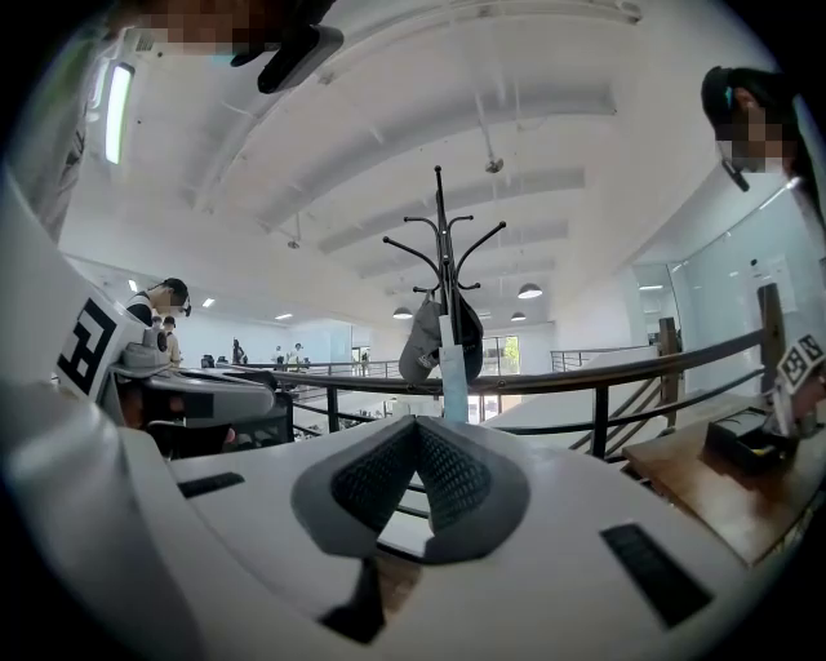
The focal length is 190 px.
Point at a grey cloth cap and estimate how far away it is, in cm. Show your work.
Location: (420, 356)
Opposite edges: (410, 383), (438, 306)
Span in the image = sqrt((438 - 410)^2 + (383 - 306)^2) = 82 px
Physical span ≈ 26.6 cm
Depth = focal length * physical span / span in the image = 190 * 26.6 / 82 = 61.6 cm
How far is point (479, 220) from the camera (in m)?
3.51
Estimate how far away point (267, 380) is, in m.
1.05
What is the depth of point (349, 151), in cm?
202.4
